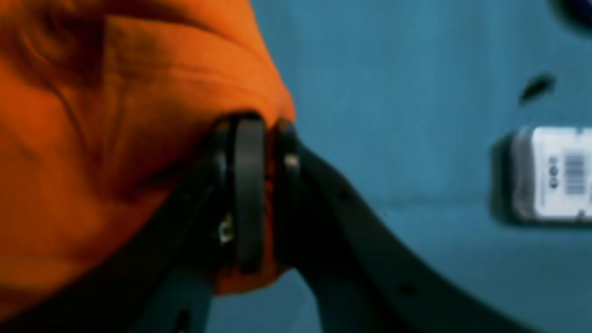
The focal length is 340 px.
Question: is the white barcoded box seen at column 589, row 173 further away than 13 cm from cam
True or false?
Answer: true

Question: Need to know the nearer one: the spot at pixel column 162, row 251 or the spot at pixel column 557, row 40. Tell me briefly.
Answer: Looks like the spot at pixel column 162, row 251.

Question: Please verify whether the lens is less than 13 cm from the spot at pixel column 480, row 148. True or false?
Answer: false

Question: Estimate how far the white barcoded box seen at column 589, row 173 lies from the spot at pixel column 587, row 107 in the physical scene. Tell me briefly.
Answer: approx 4 cm

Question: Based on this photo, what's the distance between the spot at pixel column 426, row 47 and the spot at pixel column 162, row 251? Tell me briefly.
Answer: 18 cm or so.

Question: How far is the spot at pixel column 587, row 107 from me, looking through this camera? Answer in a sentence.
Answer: I'd say 20 cm.

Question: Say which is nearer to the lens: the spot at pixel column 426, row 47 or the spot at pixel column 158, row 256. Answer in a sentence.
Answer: That's the spot at pixel column 158, row 256.

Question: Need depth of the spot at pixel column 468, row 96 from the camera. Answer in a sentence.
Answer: The camera is 20 cm from the spot at pixel column 468, row 96.

